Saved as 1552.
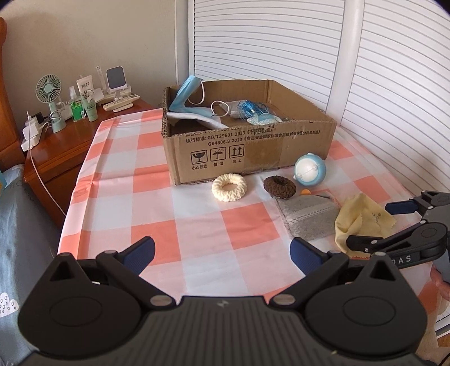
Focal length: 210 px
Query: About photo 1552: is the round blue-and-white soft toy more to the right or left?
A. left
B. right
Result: B
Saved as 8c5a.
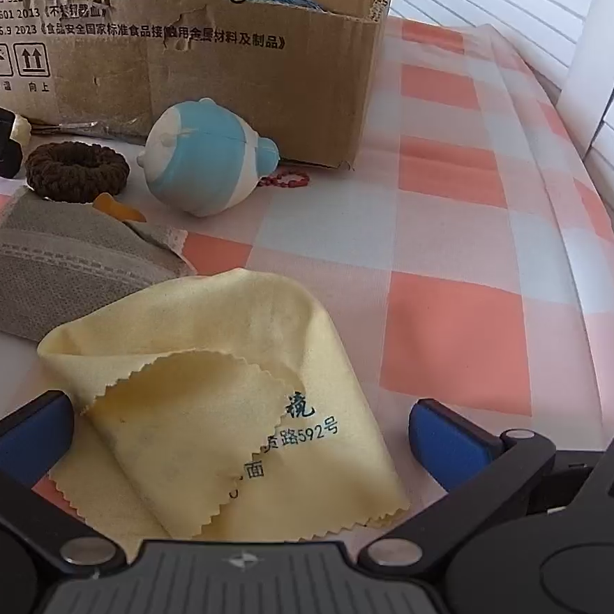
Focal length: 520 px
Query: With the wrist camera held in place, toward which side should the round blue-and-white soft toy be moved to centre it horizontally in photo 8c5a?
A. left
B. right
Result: B
